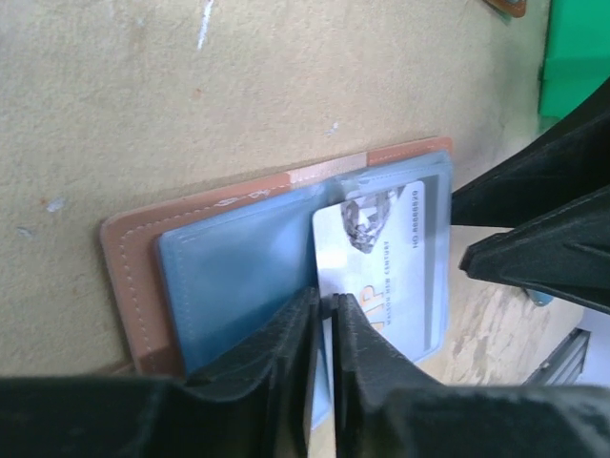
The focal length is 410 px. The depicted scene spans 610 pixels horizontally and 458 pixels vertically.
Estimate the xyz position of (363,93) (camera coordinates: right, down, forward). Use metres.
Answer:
(0.023, -0.053, 0.159)

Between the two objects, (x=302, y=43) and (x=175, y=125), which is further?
(x=302, y=43)

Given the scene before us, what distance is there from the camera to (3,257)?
9.2cm

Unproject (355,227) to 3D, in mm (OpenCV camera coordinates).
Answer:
(19, 0, 149)

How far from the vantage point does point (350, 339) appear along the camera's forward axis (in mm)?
95

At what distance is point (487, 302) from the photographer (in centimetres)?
29.6

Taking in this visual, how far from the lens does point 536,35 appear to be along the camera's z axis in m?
0.263

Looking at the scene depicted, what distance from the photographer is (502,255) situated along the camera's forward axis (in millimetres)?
147

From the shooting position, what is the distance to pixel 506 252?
0.146 meters

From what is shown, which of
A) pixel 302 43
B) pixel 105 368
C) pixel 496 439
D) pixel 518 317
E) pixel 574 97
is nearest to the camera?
pixel 496 439

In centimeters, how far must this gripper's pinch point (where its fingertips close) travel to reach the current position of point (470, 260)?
5.9

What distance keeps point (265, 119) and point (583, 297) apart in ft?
0.449

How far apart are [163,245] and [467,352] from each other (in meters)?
0.249

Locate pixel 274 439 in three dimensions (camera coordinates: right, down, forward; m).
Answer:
(-0.005, 0.036, 0.071)

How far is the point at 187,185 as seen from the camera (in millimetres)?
117

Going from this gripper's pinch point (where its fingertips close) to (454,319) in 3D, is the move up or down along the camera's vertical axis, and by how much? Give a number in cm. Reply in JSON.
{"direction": "down", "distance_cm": 3.3}

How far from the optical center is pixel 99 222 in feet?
0.341

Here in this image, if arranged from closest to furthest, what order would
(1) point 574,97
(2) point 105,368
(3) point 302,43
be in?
(2) point 105,368, (3) point 302,43, (1) point 574,97

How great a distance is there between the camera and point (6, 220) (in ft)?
0.300

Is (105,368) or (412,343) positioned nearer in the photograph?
(105,368)

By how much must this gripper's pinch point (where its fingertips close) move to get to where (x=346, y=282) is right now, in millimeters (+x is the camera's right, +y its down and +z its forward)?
(9, -6, 4)

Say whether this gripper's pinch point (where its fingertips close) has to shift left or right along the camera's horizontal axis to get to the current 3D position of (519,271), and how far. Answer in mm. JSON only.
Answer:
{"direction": "right", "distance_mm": 76}

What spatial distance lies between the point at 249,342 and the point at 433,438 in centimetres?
7.1

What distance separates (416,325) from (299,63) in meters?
0.121

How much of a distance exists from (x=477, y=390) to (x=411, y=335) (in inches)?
6.23

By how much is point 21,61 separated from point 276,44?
6.7 cm

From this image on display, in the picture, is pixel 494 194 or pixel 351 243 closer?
pixel 351 243
